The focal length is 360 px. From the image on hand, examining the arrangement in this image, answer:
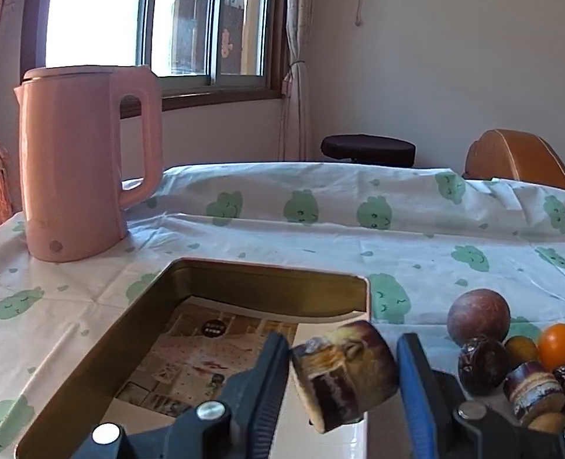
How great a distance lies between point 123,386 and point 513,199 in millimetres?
511

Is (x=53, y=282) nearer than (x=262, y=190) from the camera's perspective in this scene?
Yes

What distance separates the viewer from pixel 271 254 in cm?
36.1

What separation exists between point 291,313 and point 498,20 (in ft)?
8.569

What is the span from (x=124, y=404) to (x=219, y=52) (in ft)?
6.207

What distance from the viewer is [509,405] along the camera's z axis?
0.169 meters

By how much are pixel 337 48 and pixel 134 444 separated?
270.8cm

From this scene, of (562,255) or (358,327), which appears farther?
(562,255)

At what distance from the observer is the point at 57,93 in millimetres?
306

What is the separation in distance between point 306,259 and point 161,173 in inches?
8.17

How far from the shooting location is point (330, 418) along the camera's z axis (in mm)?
99

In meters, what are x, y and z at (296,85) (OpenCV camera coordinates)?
(0.066, -0.969, 2.267)

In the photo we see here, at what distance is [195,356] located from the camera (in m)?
0.231

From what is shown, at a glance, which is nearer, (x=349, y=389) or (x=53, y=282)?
(x=349, y=389)

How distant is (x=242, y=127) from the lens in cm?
199.3

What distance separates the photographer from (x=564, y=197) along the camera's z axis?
427 mm

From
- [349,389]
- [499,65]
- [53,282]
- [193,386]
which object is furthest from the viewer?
[499,65]

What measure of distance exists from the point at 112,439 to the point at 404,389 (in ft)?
0.271

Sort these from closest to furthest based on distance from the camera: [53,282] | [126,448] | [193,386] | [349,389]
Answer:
[126,448] < [349,389] < [193,386] < [53,282]

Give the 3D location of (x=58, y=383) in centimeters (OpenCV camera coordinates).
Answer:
(-16.0, 10.0, 19.5)

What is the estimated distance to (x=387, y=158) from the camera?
6.677ft

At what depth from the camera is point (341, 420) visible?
0.327 ft

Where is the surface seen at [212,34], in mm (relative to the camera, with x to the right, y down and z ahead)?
(-409, -1029, 1682)
